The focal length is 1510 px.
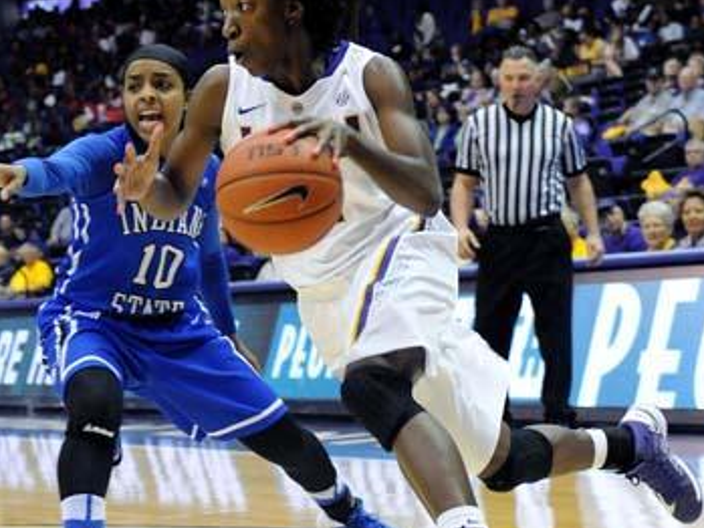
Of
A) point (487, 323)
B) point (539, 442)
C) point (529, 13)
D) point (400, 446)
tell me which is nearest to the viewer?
point (400, 446)

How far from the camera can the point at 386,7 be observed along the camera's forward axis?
89.6 ft

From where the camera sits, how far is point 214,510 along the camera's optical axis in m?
6.03

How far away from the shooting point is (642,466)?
4.25 m

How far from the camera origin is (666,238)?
882 centimetres

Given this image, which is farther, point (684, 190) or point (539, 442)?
point (684, 190)

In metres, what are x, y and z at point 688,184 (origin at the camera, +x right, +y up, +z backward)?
(2.36, 0.56, -10.69)

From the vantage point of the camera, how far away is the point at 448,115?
18.4 m

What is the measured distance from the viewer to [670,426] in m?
8.03

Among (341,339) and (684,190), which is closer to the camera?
(341,339)

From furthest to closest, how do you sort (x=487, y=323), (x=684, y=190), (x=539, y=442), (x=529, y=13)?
(x=529, y=13) → (x=684, y=190) → (x=487, y=323) → (x=539, y=442)

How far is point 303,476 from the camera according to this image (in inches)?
177

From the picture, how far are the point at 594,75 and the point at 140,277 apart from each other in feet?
49.1

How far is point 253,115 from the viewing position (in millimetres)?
3613

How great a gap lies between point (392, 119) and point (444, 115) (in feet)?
48.8

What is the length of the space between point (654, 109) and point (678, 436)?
740 centimetres

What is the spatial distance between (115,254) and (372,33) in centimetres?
2273

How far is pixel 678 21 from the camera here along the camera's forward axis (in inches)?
758

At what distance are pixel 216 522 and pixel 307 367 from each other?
4349 millimetres

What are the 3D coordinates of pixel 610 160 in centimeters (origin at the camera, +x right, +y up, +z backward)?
(232, 93, -1369)

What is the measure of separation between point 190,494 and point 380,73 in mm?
3498

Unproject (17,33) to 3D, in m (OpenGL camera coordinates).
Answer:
(-7.71, 5.32, -34.61)

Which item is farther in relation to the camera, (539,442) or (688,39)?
(688,39)
